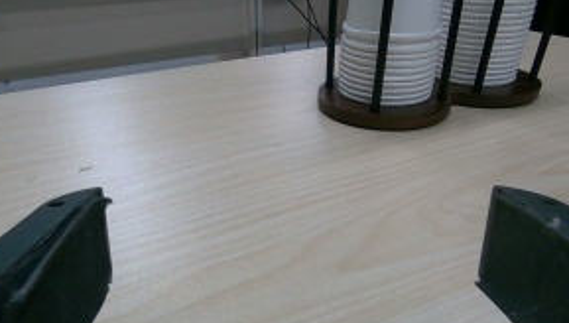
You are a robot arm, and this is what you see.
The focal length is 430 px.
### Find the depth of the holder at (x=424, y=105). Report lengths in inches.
13.0 inches.

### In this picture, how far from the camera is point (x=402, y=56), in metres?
0.307 metres.

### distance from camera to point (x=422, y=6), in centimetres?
29.6 centimetres.

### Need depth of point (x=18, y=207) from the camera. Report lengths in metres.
0.245 metres.

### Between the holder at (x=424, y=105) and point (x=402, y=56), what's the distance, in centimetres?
4.5 centimetres.

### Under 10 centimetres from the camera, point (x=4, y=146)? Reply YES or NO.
NO.

